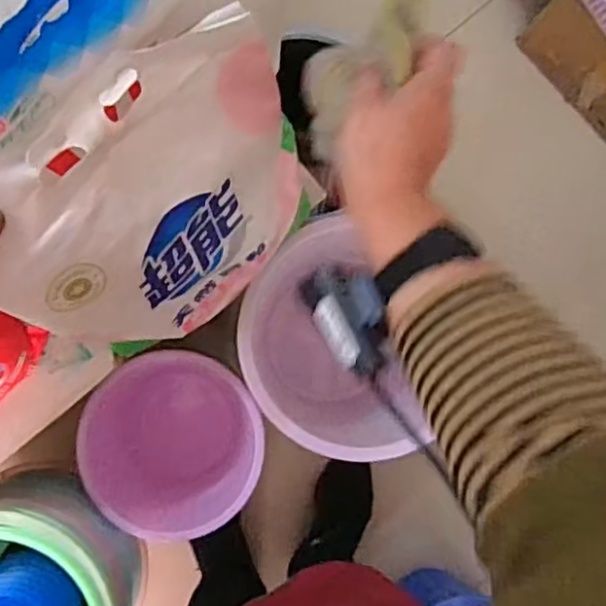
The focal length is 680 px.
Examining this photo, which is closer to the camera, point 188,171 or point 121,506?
point 188,171

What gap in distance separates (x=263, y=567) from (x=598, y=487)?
3.156 ft

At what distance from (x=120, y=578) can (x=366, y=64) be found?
24.54 inches

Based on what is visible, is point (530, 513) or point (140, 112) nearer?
point (530, 513)

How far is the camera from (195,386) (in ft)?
4.270

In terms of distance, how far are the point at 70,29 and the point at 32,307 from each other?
0.179 metres

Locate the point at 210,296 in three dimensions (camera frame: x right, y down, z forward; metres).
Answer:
(-0.081, -0.007, 0.580)

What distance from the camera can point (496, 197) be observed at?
148.8 centimetres

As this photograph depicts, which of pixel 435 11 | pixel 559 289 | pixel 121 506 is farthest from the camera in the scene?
pixel 559 289

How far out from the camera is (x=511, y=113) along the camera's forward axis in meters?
1.375

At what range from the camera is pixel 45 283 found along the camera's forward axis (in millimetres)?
428

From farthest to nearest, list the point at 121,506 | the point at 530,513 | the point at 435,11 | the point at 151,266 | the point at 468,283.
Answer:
the point at 435,11
the point at 121,506
the point at 151,266
the point at 468,283
the point at 530,513

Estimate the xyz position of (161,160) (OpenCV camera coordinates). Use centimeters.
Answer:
(-9.6, -9.6, 44.6)

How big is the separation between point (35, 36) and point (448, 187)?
1.249m

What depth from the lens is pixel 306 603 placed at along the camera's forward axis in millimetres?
580

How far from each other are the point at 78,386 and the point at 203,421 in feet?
1.639

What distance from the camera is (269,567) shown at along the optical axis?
115.6 cm

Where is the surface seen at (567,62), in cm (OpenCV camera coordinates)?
(46.8, -43.3, 124.2)

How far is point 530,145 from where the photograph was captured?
1.387 metres

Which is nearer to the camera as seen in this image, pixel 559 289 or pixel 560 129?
pixel 560 129

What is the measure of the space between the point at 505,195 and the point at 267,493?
0.797m

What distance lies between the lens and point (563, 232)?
1450mm

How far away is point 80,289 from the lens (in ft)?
1.473
